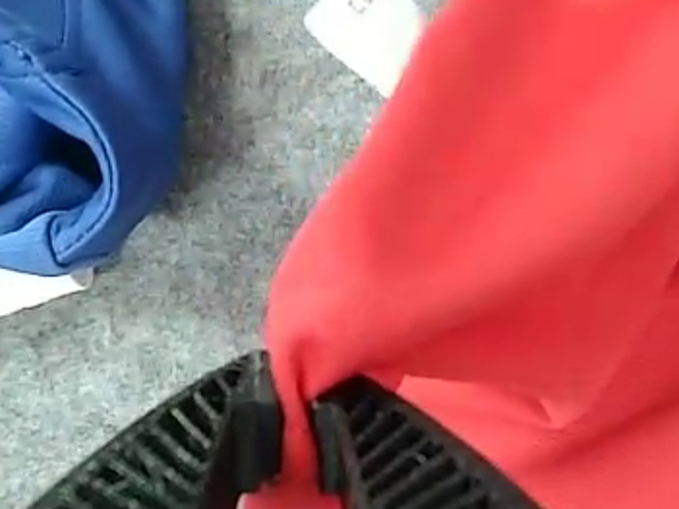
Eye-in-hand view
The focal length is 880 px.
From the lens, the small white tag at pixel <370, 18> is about 21 centimetres away.
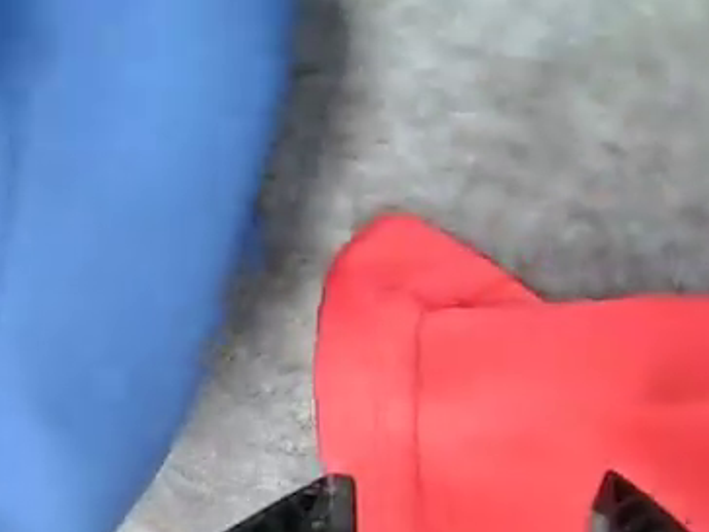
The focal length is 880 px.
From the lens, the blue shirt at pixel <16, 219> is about 11 centimetres away.
